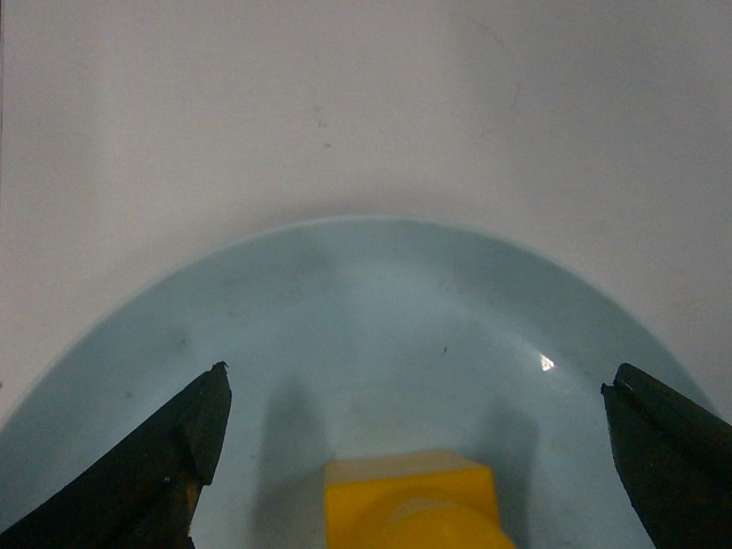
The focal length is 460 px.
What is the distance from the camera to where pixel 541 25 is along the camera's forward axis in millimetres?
174

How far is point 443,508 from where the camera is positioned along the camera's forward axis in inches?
2.91

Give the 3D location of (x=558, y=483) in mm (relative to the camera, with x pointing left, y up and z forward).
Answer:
(-48, -53, 121)

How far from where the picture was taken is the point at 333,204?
14.4 cm

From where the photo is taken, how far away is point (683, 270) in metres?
0.148

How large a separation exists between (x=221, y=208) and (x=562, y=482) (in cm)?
12.3

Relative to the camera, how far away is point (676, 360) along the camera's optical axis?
11.9cm

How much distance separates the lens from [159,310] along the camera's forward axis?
0.370 ft

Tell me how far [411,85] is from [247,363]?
10.9 cm

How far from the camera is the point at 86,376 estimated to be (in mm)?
107

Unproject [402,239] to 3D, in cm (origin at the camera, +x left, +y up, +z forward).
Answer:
(-0.7, 1.2, 12.5)

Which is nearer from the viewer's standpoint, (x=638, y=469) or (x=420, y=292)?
(x=638, y=469)

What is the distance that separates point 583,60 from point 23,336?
0.204 metres

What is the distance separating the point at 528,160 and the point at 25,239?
15.8cm

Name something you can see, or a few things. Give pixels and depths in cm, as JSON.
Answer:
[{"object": "blue plate", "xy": [378, 321], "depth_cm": 12.9}, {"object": "yellow block", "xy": [412, 503], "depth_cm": 7.6}]

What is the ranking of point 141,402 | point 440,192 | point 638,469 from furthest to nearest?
point 440,192, point 141,402, point 638,469

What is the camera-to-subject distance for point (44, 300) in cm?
12.8

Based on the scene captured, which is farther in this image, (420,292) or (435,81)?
(435,81)
